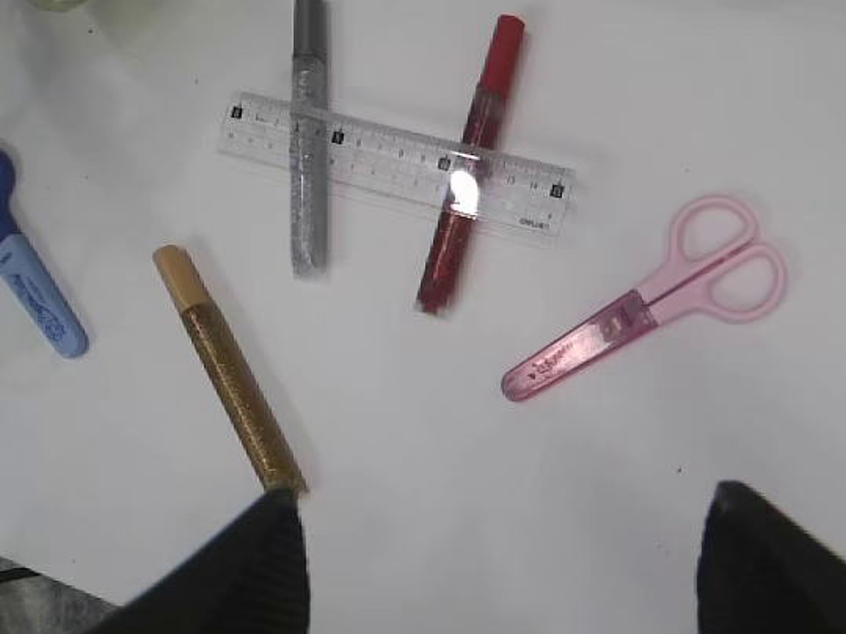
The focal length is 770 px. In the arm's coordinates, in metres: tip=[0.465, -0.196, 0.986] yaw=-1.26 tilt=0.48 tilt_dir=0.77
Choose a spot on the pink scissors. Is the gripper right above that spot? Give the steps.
Pink scissors: pixel (678, 289)
Where the gripper would land: (599, 408)
Gap right in the picture ≈ 0.032 m
Gap up in the picture ≈ 0.048 m
Picture right, in the arm's axes = (cos(yaw), sin(yaw)) = (cos(-1.26), sin(-1.26)) = (0.306, -0.952)
Picture up, in the arm's axes = (-sin(yaw), cos(yaw)) = (0.952, 0.306)
Move = gap right * picture right + gap up * picture up = 0.032 * (0.306, -0.952) + 0.048 * (0.952, 0.306) = (0.055, -0.016) m
New position = tip + move = (0.465, -0.196) + (0.055, -0.016) = (0.520, -0.212) m
Distance to move = sqrt(0.055^2 + (-0.016)^2) = 0.057 m
Lined up (within 0.02 m)? 0.057 >= 0.02, so no
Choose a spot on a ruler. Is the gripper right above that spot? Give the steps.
Ruler: pixel (521, 195)
Where the gripper would land: (599, 408)
Gap right in the picture ≈ -0.031 m
Gap up in the picture ≈ 0.088 m
Picture right, in the arm's axes = (cos(yaw), sin(yaw)) = (cos(-1.26), sin(-1.26)) = (0.306, -0.952)
Picture up, in the arm's axes = (-sin(yaw), cos(yaw)) = (0.952, 0.306)
Move = gap right * picture right + gap up * picture up = -0.031 * (0.306, -0.952) + 0.088 * (0.952, 0.306) = (0.074, 0.056) m
New position = tip + move = (0.465, -0.196) + (0.074, 0.056) = (0.539, -0.140) m
Distance to move = sqrt(0.074^2 + 0.056^2) = 0.093 m
Lined up (within 0.02 m)? 0.093 >= 0.02, so no
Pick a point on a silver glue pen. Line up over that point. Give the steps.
Silver glue pen: pixel (308, 132)
Where the gripper would land: (599, 408)
Gap right in the picture ≈ -0.126 m
Gap up in the picture ≈ 0.119 m
Picture right, in the arm's axes = (cos(yaw), sin(yaw)) = (cos(-1.26), sin(-1.26)) = (0.306, -0.952)
Picture up, in the arm's axes = (-sin(yaw), cos(yaw)) = (0.952, 0.306)
Move = gap right * picture right + gap up * picture up = -0.126 * (0.306, -0.952) + 0.119 * (0.952, 0.306) = (0.075, 0.156) m
New position = tip + move = (0.465, -0.196) + (0.075, 0.156) = (0.540, -0.040) m
Distance to move = sqrt(0.075^2 + 0.156^2) = 0.173 m
Lined up before moving (within 0.02 m)? 0.173 >= 0.02, so no
